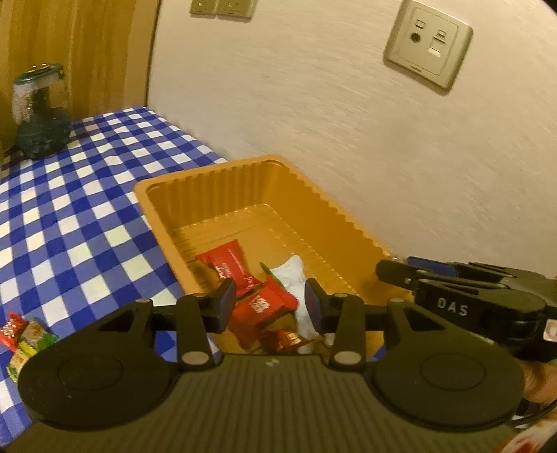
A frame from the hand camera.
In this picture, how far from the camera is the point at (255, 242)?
327 mm
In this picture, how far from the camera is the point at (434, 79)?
204 mm
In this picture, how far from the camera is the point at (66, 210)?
276 mm
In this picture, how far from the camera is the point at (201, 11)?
350 mm
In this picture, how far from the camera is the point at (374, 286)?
285 mm
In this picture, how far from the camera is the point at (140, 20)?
400 mm
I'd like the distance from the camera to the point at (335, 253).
319 mm
